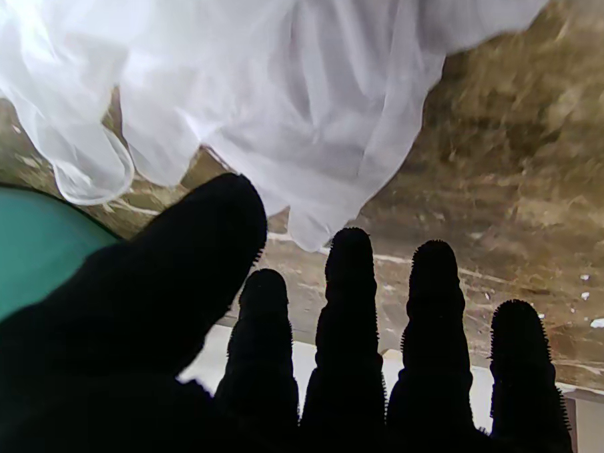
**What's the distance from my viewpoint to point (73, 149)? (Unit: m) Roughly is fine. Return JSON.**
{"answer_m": 0.16}

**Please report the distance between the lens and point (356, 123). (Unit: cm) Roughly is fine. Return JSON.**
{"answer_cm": 14}

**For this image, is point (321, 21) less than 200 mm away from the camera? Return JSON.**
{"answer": true}

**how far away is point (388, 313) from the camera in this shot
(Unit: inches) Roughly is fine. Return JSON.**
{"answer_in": 13}

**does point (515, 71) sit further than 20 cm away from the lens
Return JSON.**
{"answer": false}

